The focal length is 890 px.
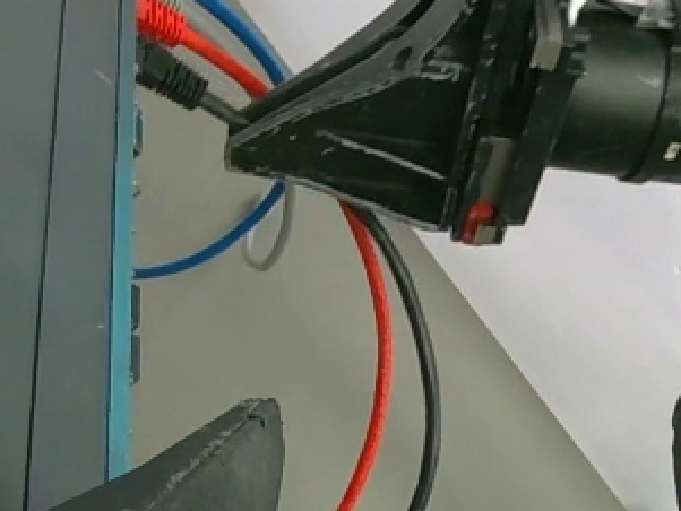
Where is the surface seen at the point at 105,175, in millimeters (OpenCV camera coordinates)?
(-54, -19, 219)

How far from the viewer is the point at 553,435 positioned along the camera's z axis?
81.5 cm

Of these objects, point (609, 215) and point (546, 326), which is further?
point (546, 326)

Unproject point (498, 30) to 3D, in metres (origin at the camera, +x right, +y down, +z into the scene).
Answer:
(0.045, -0.063, 0.248)

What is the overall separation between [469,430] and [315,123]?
502mm

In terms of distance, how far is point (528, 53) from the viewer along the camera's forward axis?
0.247 m

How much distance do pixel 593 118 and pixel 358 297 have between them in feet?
1.590

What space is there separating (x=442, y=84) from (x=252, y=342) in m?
0.400

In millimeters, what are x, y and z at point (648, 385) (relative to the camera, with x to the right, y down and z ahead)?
(299, 126, 825)

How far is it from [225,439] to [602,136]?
0.188 metres

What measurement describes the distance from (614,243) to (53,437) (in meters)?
0.697

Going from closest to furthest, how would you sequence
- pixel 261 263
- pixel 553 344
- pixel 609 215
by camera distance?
pixel 261 263, pixel 609 215, pixel 553 344

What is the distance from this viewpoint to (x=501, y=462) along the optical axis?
0.746 meters

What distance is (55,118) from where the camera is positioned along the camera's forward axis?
0.218 m

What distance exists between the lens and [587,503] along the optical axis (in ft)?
2.603

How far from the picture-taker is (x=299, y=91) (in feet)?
0.995

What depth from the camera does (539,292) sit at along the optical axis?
856mm

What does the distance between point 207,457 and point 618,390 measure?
79.0cm

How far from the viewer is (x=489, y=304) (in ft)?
2.873

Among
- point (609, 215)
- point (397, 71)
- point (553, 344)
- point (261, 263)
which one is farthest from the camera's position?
point (553, 344)

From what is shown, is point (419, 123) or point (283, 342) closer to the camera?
point (419, 123)

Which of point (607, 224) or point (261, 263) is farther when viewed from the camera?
point (607, 224)

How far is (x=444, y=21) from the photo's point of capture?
25.5cm
